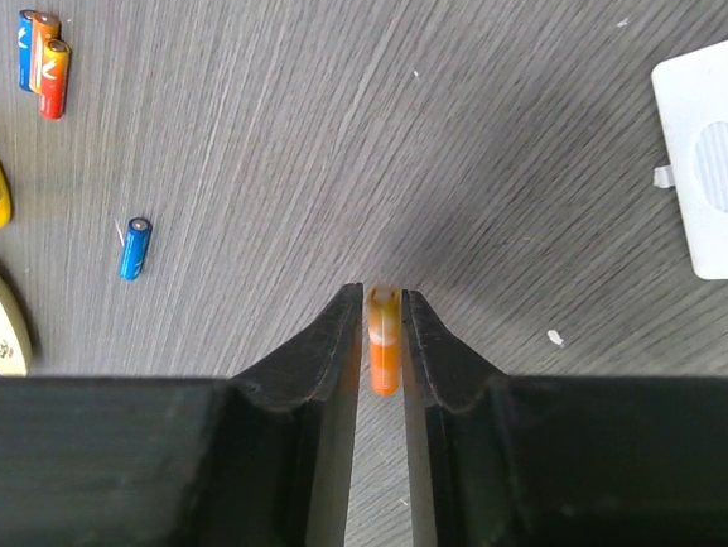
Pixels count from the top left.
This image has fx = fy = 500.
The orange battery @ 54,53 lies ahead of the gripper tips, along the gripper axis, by 13.5 centimetres.
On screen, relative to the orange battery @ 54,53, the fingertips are lower.
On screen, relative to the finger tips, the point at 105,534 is lower.
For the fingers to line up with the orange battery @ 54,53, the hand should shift 15.6 centimetres left.
